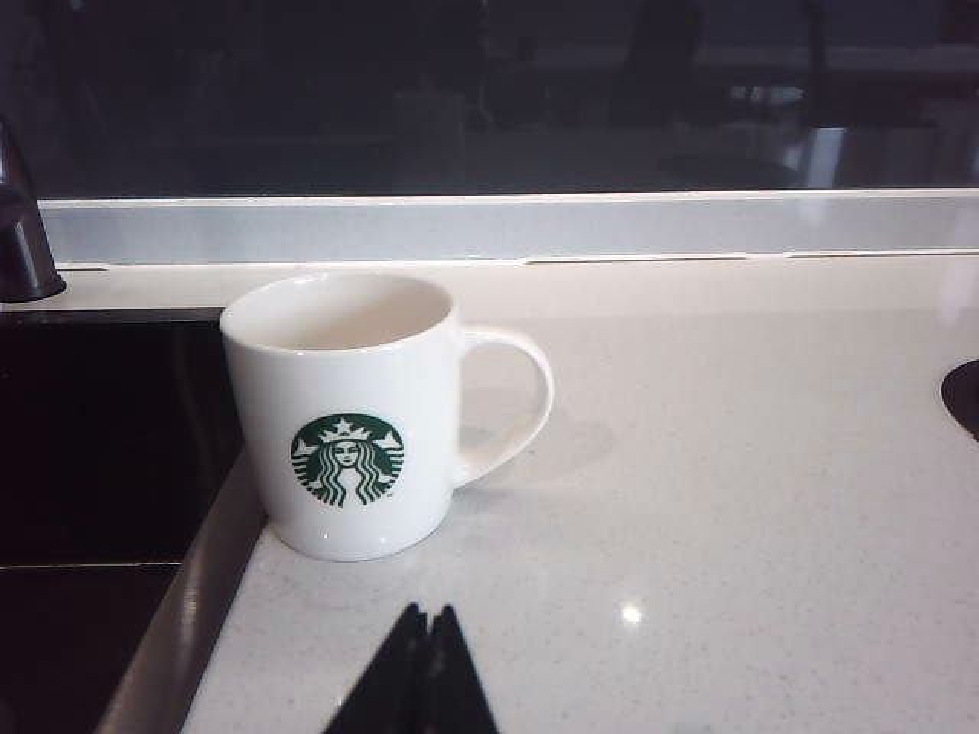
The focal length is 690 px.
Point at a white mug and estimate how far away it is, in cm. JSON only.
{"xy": [346, 416], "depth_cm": 23.8}
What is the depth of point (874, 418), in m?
0.361
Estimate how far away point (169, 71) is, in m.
0.541
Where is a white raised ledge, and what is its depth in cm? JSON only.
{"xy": [504, 227], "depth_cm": 58.1}
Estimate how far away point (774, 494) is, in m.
0.305
